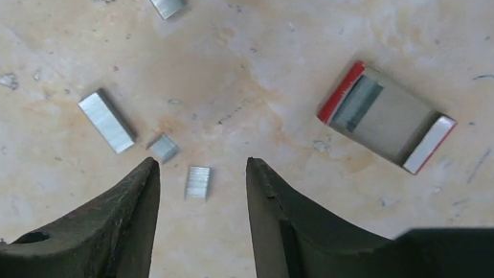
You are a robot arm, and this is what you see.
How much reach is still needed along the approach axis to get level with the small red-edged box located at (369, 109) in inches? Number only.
2.1
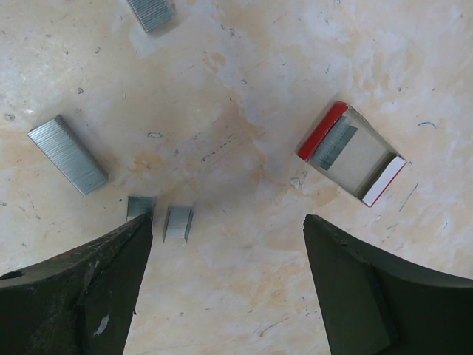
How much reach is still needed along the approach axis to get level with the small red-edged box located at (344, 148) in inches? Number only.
1.6
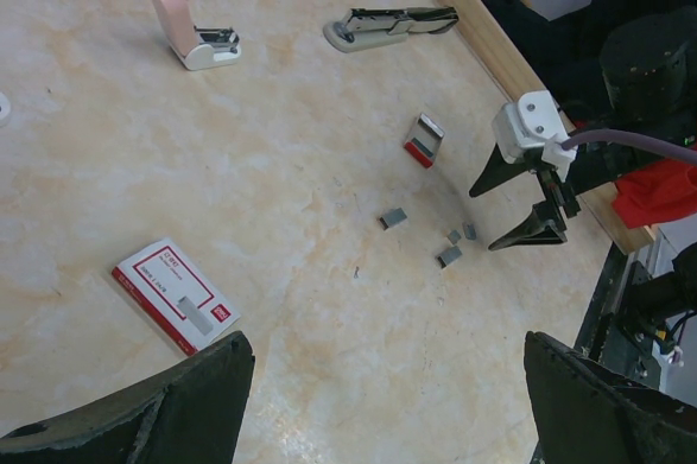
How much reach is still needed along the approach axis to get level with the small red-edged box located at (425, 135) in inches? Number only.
15.9
